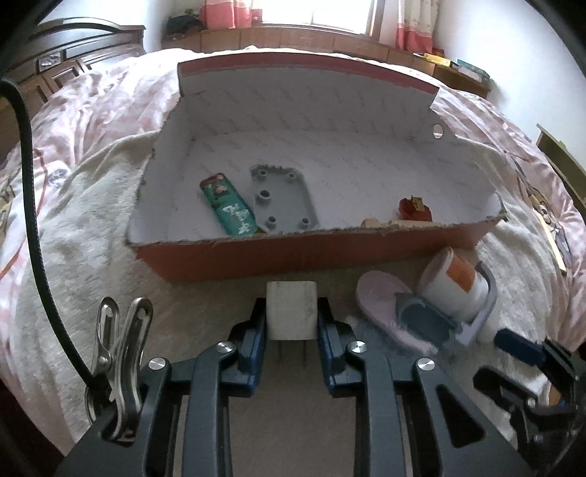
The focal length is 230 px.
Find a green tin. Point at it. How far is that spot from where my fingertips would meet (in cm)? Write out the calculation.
Where the fingertips would meet: pixel (293, 305), depth ≈ 13.1 cm
Green tin: pixel (229, 207), depth ≈ 15.1 cm
Ahead = object depth − fingertip depth = 15.1 − 13.1 = 2.0 cm
Right of the fingertips ≈ -4.4 cm
Down from the fingertips ≈ -6.2 cm
Total distance = √(ahead² + right² + down²) = √(2.0² + (-4.4)² + (-6.2)²) = 7.9 cm
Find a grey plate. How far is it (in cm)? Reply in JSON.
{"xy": [284, 204], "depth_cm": 15.8}
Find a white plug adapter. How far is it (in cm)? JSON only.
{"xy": [291, 309], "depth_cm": 10.4}
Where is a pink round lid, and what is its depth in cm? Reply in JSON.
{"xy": [377, 297], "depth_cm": 12.5}
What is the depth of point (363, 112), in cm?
21.0
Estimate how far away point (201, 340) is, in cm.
11.9
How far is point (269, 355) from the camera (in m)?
0.120
